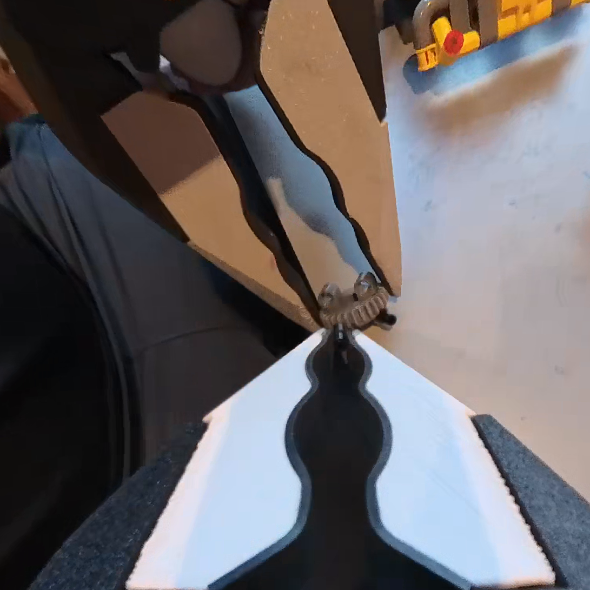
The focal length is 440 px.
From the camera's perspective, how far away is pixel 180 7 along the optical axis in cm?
13.2

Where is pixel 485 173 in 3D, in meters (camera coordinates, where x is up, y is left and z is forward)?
(0.051, -0.088, 0.201)

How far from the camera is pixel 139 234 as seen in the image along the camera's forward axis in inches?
13.36

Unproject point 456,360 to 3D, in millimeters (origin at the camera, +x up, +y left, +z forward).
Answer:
(-29, -69, 173)

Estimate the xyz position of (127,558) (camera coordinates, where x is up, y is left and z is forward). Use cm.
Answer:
(-4.1, 2.5, 6.3)

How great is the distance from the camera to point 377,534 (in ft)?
0.210

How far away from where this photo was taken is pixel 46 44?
13.2cm

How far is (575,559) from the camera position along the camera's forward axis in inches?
2.17

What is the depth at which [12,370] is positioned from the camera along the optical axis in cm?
23.3

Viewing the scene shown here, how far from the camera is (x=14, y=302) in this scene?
26.0cm

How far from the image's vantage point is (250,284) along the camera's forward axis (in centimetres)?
16.6

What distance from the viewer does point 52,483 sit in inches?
9.09
